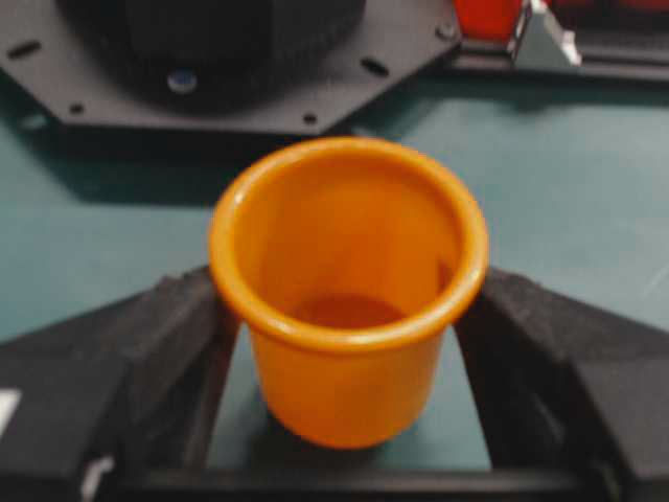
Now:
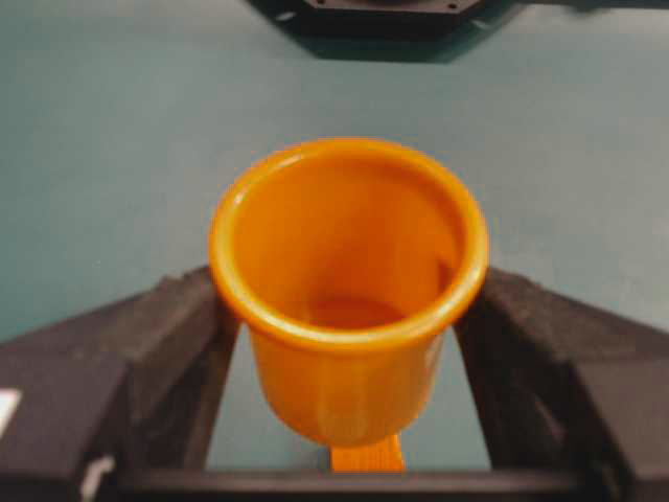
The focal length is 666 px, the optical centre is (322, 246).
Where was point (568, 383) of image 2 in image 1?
on the gripper
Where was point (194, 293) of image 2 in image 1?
on the gripper
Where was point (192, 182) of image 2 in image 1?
out of view
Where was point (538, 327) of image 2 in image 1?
on the gripper
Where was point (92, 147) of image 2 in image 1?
out of view
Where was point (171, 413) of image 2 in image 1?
on the gripper
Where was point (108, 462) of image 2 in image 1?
on the gripper
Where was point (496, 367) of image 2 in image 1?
on the gripper
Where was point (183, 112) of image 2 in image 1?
out of view
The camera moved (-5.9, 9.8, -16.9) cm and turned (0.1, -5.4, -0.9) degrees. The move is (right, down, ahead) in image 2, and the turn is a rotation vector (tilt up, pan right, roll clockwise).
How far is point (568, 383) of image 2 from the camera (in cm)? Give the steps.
Same point in image 1: it moves with the camera, so can't triangulate
Estimated depth ≈ 10.1 cm
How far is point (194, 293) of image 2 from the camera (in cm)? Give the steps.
Same point in image 1: it moves with the camera, so can't triangulate
Estimated depth ≈ 13.2 cm
